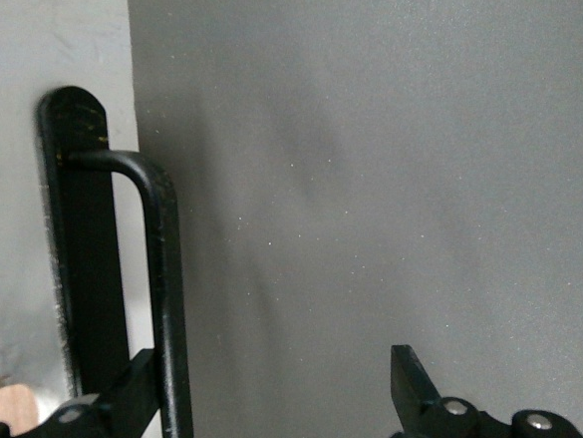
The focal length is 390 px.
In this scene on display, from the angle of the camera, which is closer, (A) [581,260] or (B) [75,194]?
(B) [75,194]

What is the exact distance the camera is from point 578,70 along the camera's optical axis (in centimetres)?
22.7

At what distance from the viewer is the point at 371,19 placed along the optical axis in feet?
0.821

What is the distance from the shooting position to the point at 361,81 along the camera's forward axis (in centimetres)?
25.8

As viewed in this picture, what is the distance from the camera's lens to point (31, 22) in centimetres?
15.2

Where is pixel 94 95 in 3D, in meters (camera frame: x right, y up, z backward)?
(-0.091, 0.057, -0.181)

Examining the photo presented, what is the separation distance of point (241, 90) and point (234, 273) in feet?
0.447

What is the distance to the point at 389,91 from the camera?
25.4cm

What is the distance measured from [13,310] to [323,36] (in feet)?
0.754

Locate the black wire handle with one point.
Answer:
(161, 282)

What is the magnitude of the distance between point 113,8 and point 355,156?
0.164 m

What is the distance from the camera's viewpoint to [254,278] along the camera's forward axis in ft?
0.975

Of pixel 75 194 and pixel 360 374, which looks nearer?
pixel 75 194

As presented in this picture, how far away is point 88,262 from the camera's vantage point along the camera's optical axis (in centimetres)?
15.9

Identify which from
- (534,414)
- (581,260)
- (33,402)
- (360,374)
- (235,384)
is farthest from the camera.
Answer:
(235,384)

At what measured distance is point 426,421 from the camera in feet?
0.322

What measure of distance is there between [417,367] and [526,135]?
0.186 m

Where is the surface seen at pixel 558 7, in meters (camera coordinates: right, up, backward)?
(0.159, 0.126, -0.225)
